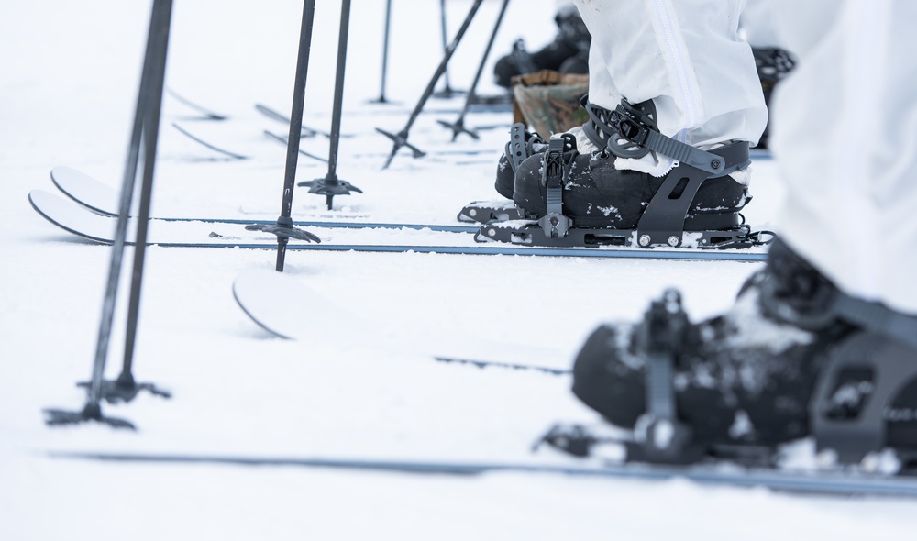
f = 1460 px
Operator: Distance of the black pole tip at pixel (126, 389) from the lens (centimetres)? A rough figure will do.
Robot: 139
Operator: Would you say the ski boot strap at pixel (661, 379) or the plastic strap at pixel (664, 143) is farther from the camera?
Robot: plastic strap
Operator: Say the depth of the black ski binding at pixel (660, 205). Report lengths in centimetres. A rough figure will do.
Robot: 199
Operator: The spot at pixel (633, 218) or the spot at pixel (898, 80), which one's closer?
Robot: spot at pixel (898, 80)
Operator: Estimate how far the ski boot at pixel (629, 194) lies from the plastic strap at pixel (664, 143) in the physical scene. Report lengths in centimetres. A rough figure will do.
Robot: 10
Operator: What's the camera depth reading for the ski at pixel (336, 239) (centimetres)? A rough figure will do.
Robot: 205
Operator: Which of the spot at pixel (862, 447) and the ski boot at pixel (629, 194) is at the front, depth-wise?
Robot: spot at pixel (862, 447)
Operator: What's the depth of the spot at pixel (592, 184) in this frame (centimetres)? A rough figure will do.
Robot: 200
